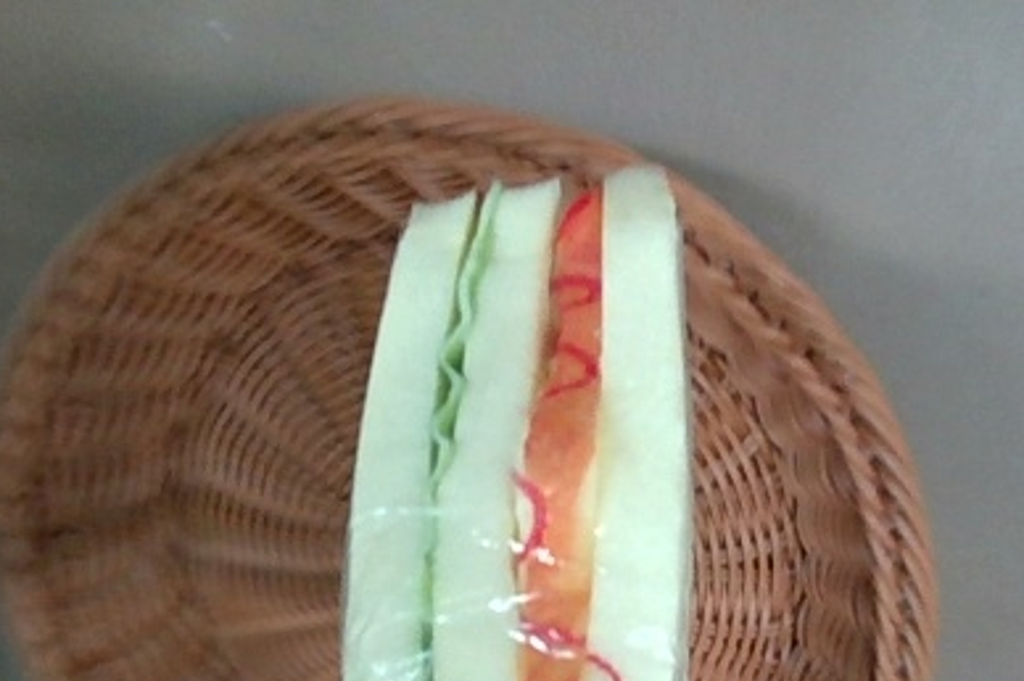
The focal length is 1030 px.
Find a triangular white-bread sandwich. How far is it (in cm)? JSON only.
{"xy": [518, 563], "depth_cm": 12.8}
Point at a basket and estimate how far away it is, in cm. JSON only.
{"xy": [178, 397], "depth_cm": 33.4}
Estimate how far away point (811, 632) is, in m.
0.320
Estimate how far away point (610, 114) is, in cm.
29.8
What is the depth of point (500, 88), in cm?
30.0
